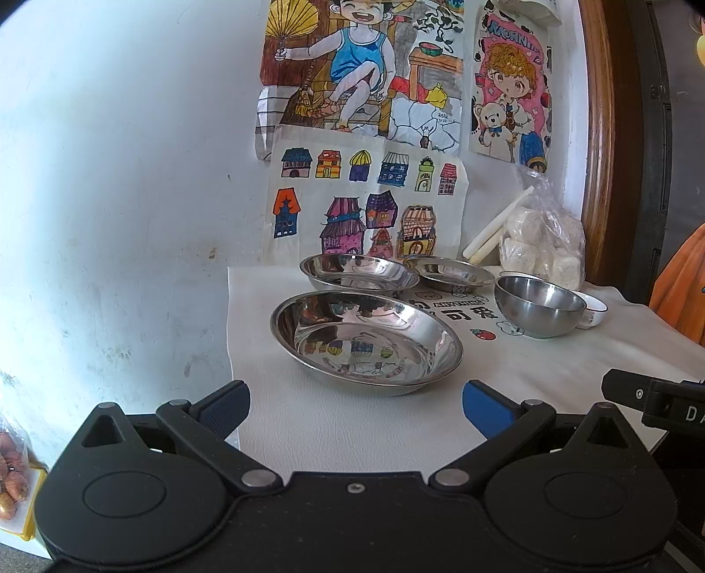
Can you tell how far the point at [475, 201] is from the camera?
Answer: Roughly 0.611 metres.
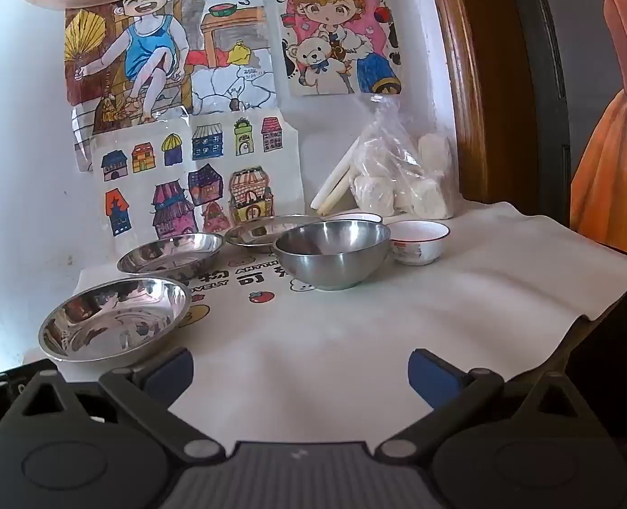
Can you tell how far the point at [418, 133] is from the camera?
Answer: Roughly 0.585 metres.
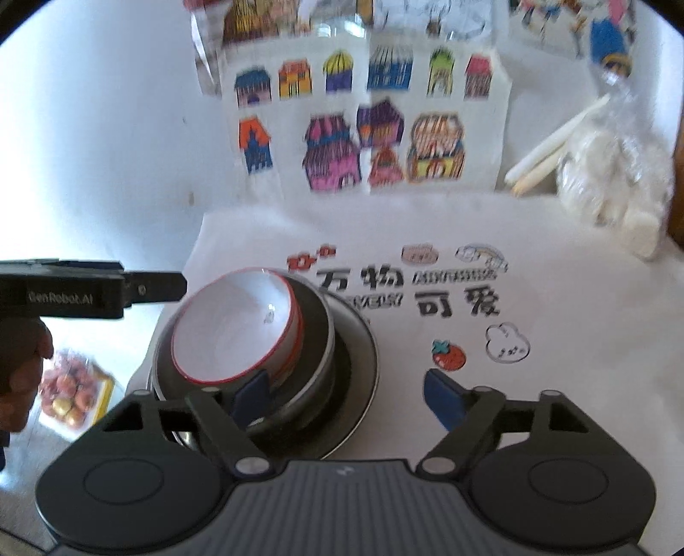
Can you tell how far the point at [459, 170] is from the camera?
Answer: Roughly 0.396 metres.
